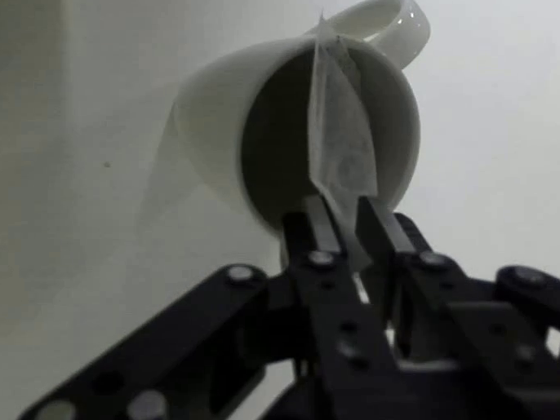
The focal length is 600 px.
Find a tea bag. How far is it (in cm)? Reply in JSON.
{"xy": [343, 168], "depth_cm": 17.5}
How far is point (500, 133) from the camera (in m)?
0.367
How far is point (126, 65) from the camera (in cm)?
26.6
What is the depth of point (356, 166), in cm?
17.7
